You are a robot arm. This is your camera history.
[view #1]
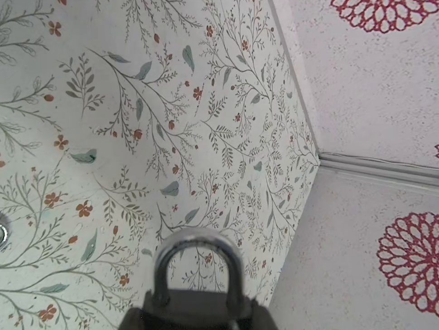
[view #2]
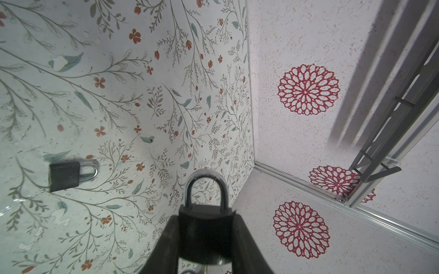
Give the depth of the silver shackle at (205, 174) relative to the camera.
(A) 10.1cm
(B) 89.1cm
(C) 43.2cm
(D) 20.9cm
A
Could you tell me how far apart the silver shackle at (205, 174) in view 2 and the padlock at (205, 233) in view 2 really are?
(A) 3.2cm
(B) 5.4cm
A
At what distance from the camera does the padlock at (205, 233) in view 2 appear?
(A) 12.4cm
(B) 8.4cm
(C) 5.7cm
B
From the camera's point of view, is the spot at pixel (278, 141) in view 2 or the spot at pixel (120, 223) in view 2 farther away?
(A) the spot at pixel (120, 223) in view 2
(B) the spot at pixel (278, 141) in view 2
B
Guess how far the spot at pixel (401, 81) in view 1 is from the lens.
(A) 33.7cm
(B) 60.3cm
B
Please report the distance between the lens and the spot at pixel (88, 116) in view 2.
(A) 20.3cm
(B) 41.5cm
A
